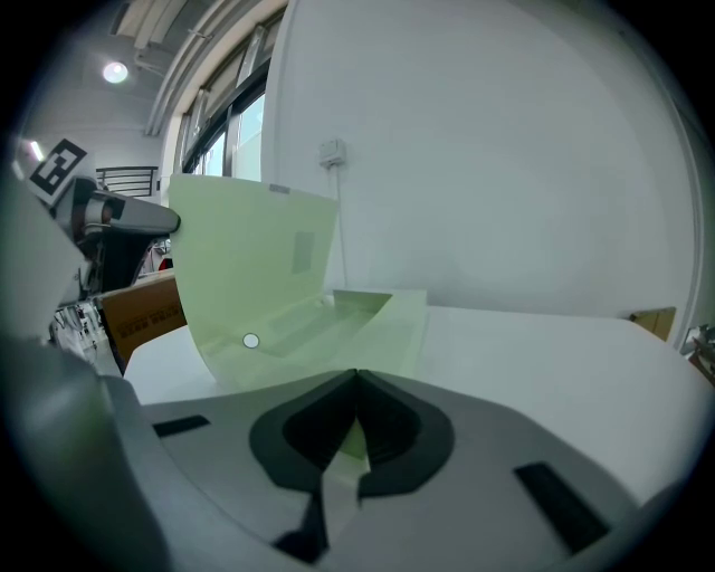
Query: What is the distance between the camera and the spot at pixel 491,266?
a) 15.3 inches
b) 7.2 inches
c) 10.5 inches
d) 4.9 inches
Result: a)
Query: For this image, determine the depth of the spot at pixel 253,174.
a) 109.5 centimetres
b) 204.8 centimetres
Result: a)
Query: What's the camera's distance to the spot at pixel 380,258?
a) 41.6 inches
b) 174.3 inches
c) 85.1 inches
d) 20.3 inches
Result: d)
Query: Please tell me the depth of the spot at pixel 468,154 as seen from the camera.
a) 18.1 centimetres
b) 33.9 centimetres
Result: b)
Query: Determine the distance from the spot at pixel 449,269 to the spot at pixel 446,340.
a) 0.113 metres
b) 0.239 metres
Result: b)
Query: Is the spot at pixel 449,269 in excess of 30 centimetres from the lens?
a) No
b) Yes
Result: b)
